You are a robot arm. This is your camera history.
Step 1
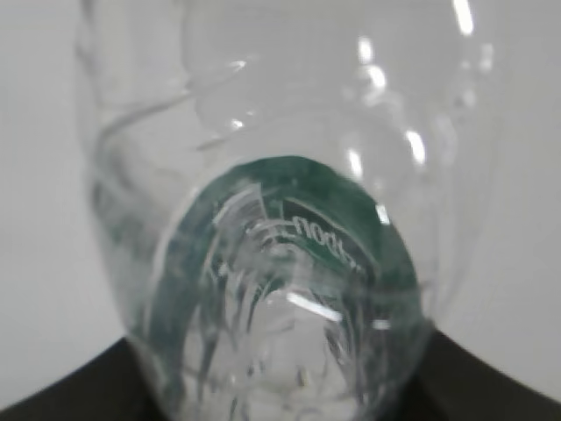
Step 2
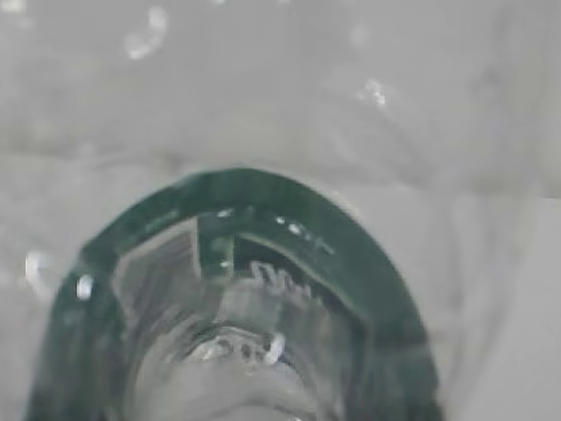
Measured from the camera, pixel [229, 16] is 14.3 inches away.
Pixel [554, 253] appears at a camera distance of 15.3 inches.
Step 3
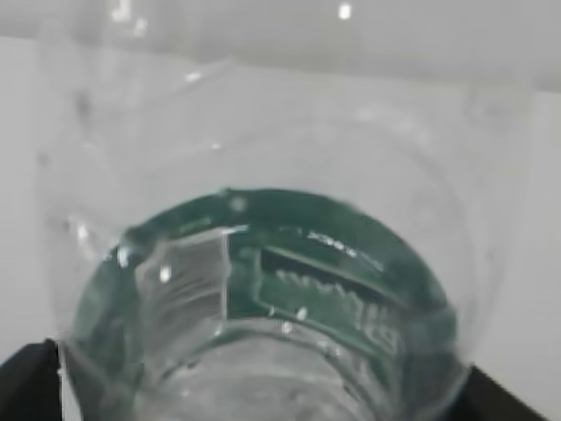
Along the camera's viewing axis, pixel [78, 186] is 10.6 inches out.
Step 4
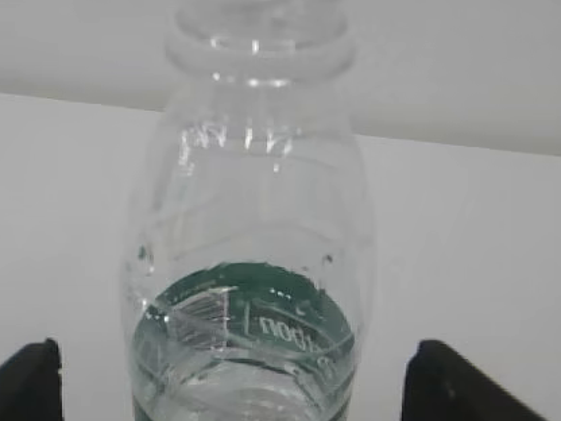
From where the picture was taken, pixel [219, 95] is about 17.9 inches away.
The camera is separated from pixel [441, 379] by 4.0 inches.
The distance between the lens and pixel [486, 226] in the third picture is 10.2 inches.
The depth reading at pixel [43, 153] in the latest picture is 15.4 inches.
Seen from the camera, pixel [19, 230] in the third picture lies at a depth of 9.4 inches.
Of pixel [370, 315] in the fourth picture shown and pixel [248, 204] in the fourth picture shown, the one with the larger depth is pixel [248, 204] in the fourth picture shown.
